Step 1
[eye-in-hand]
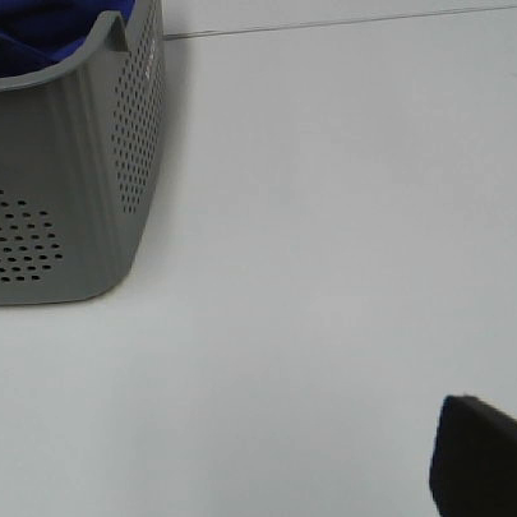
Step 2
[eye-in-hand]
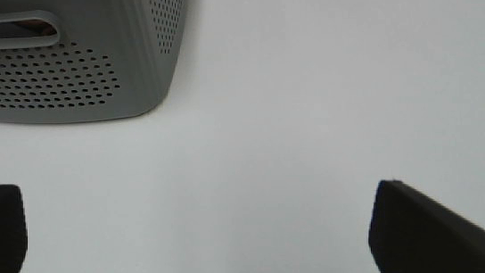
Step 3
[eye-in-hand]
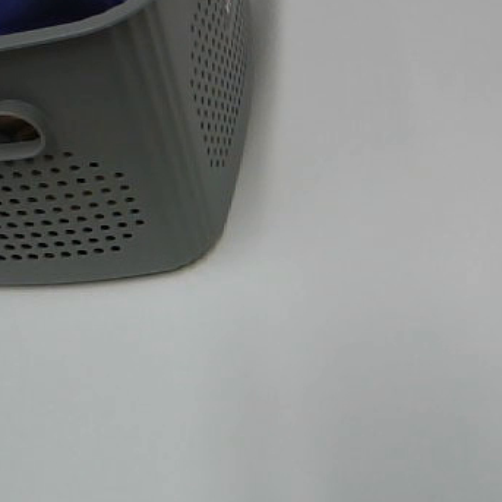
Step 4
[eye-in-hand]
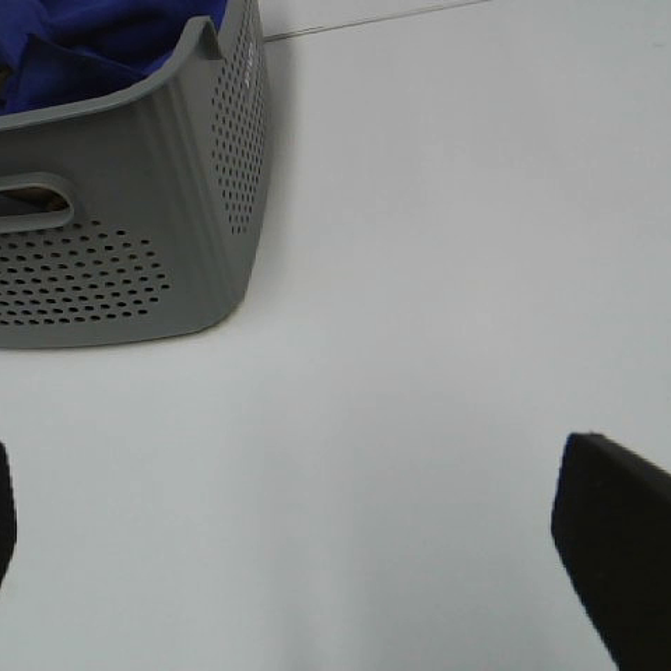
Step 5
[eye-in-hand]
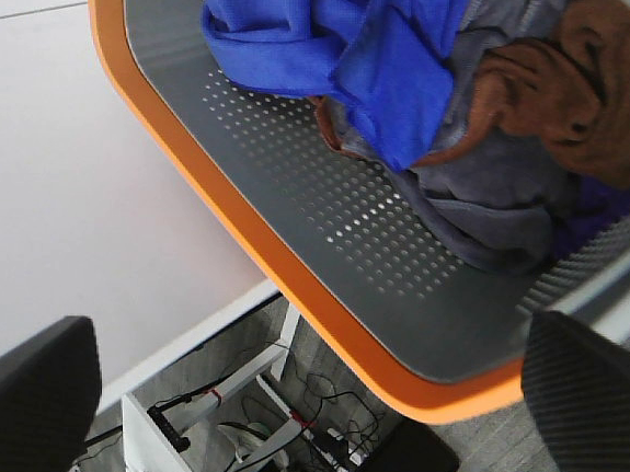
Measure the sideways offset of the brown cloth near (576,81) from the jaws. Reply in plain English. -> The lateral shift required before the jaws line up with the brown cloth near (576,81) is 16.1 centimetres right.
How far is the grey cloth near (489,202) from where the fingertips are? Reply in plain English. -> The separation between the fingertips and the grey cloth near (489,202) measures 28.5 centimetres.
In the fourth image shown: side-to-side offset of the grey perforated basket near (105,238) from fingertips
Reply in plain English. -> In the left-right direction, the grey perforated basket near (105,238) is displaced from the claw by 9.4 centimetres left.
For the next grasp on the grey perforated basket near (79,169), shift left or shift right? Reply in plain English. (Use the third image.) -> The side of the gripper that the grey perforated basket near (79,169) is on is the left.
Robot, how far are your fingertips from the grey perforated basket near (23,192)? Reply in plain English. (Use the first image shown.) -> The grey perforated basket near (23,192) sits 27.5 centimetres from the gripper's fingertips.
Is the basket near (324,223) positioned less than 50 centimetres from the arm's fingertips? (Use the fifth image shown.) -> yes
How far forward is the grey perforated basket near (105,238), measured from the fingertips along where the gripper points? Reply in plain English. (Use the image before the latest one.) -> The forward distance from the fingertips along the gripper's axis to the grey perforated basket near (105,238) is 26.8 centimetres.
